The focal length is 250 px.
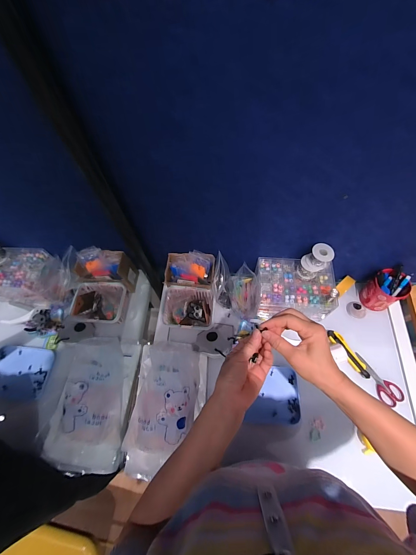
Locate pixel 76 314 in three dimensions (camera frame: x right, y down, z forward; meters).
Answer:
(-0.404, 0.114, 0.780)

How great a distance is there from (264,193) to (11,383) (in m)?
0.90

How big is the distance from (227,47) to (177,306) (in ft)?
2.01

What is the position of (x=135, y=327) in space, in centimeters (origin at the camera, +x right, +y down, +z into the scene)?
(-23.9, 16.6, 83.8)

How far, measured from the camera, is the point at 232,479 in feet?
1.11

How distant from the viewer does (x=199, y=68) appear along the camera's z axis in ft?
1.14

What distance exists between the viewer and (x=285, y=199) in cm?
55.3

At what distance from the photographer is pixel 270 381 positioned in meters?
0.73

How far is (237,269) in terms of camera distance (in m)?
0.80

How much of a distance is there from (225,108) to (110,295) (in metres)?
0.60

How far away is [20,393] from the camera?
2.440 feet

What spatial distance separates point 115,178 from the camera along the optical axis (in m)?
0.52

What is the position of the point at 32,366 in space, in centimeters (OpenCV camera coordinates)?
(-54.2, 27.4, 78.5)

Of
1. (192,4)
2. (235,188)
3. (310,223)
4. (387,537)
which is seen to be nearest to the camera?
(387,537)

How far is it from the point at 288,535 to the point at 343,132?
1.729ft

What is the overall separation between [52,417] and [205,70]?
88.2cm

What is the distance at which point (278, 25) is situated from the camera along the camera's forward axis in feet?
0.99

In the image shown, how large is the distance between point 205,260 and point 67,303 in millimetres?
494

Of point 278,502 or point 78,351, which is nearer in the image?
point 278,502

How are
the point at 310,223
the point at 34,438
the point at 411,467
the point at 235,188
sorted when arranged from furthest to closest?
1. the point at 34,438
2. the point at 310,223
3. the point at 235,188
4. the point at 411,467

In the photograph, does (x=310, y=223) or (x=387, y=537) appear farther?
(x=310, y=223)

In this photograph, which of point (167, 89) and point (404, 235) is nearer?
point (167, 89)

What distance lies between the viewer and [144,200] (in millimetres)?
577
